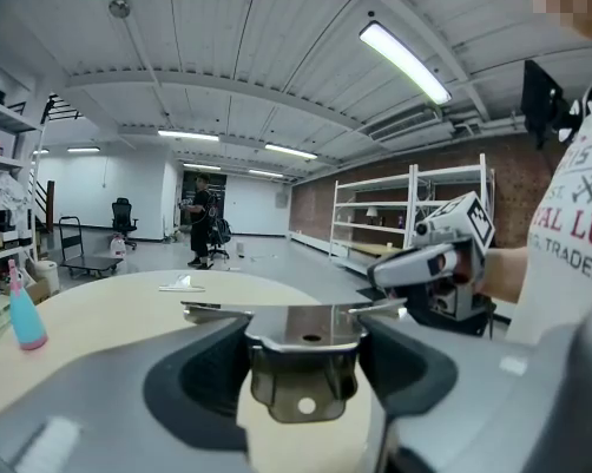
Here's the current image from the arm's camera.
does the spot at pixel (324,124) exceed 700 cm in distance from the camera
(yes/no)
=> no
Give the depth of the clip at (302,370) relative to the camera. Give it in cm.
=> about 8.8 cm
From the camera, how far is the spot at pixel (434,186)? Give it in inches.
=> about 96.8 in
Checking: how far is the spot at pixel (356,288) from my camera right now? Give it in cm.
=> about 265.1 cm
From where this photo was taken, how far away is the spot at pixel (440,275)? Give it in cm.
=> about 17.3 cm
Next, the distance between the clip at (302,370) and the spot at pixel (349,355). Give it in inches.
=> about 1.1 in
